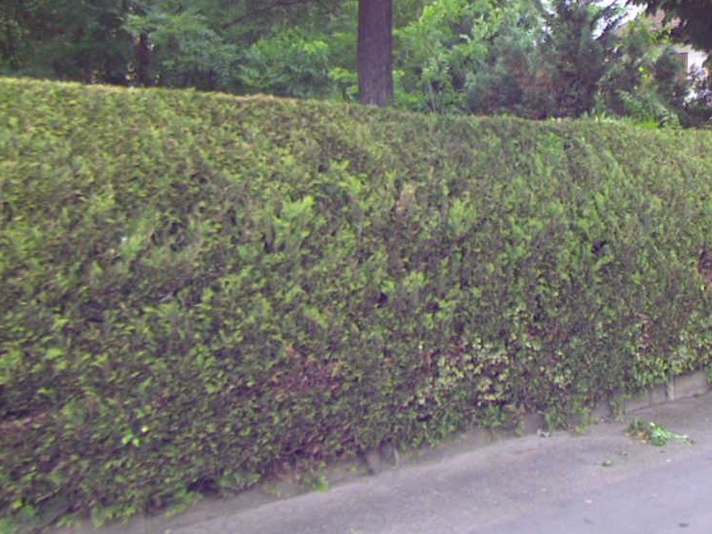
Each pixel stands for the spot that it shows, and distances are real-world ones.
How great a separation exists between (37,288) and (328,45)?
5.90 m

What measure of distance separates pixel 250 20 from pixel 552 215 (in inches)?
280

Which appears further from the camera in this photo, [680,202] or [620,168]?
[680,202]

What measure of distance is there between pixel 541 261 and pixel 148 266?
2.10 metres

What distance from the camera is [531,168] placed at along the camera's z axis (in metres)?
4.68

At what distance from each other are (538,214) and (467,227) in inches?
20.2

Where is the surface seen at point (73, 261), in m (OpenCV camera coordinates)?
(-0.94, -0.02, 3.25)

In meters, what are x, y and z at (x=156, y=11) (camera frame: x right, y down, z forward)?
(-1.92, -2.37, 9.16)

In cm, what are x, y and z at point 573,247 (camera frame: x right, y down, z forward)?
(112, -10, 484)

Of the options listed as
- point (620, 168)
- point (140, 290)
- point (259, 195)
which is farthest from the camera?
point (620, 168)

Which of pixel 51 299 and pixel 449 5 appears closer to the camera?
pixel 51 299

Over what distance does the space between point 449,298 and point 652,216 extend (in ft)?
5.18

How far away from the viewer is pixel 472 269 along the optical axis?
14.5ft

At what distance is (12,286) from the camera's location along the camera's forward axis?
3.12 metres

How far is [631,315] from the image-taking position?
207 inches

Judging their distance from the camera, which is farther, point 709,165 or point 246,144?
point 709,165

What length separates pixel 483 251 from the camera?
4444mm

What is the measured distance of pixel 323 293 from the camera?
3865 millimetres

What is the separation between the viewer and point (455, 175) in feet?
14.2

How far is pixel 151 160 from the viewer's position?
3.44 meters

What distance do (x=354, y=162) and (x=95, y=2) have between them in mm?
6422

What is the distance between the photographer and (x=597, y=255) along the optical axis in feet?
16.3

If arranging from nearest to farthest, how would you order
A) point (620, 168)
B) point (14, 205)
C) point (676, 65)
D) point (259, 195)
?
point (14, 205)
point (259, 195)
point (620, 168)
point (676, 65)
